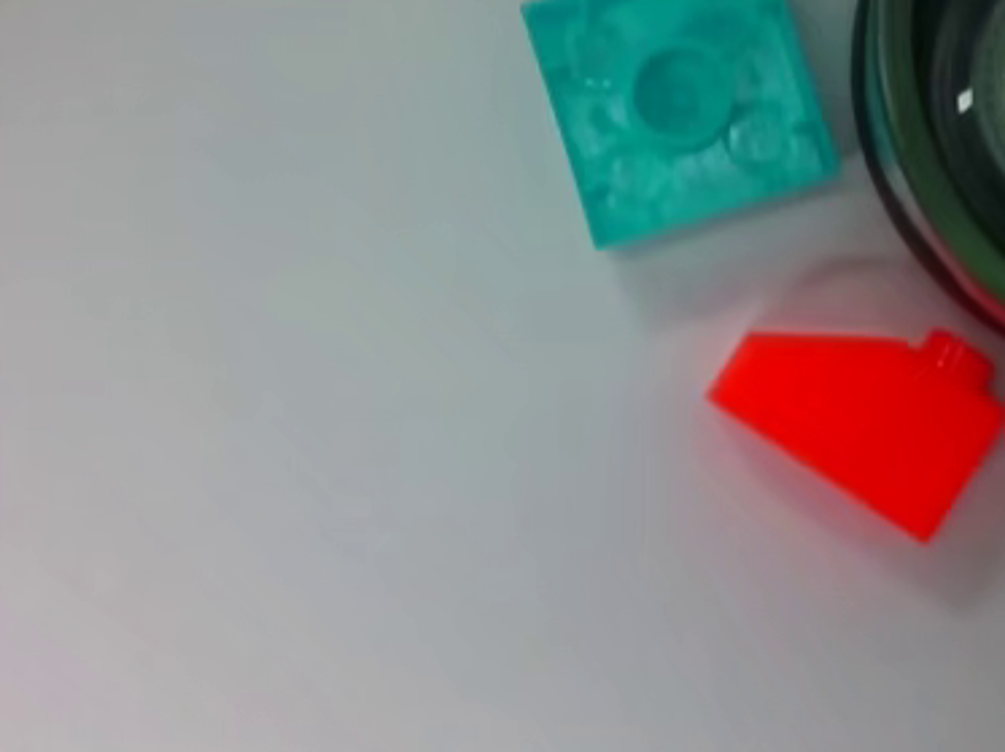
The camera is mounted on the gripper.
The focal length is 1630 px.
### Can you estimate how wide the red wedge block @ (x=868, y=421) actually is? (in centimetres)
about 2.0 cm

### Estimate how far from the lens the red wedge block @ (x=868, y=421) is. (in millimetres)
about 204 mm

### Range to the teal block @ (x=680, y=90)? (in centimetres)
about 20.9 cm

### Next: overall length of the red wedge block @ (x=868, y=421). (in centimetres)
about 3.0 cm

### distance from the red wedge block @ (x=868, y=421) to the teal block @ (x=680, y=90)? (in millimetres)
about 48 mm

